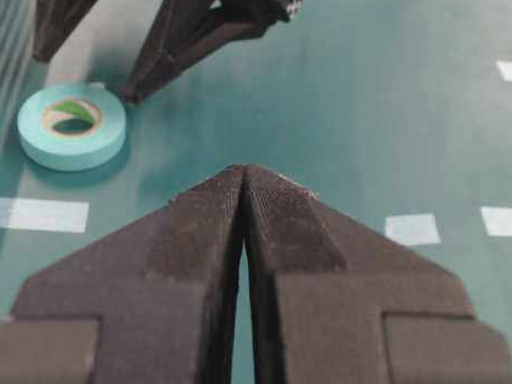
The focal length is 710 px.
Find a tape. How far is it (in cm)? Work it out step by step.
Location: (59, 149)
Edges: (18, 127), (125, 127)
Span in the image = 125 - 18 = 107 px
Physical span ≈ 5.2 cm
Depth = focal length * physical span / span in the image = 710 * 5.2 / 107 = 34.5 cm
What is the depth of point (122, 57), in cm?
40.7
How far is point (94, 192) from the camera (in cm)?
33.6
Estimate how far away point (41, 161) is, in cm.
34.3
